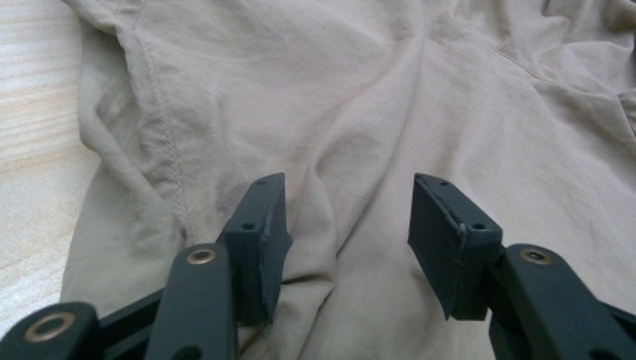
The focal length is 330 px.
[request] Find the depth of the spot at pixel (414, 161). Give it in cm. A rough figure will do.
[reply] 15 cm
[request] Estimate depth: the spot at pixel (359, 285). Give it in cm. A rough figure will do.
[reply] 10 cm
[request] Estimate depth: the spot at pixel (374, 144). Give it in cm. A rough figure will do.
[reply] 13 cm
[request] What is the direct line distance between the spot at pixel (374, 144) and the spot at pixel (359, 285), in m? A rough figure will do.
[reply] 0.06 m
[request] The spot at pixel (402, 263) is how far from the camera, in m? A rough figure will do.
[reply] 0.10 m
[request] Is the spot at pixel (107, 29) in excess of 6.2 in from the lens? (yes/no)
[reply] no
